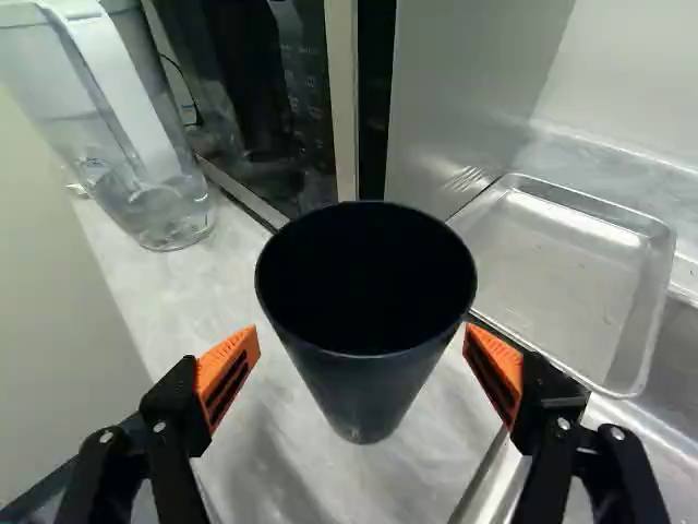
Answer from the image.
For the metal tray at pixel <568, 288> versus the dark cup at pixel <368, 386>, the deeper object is the metal tray.
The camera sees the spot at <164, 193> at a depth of 31 cm.
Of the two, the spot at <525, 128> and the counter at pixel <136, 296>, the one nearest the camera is the counter at pixel <136, 296>.
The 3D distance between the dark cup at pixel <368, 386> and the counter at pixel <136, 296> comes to 34 cm.
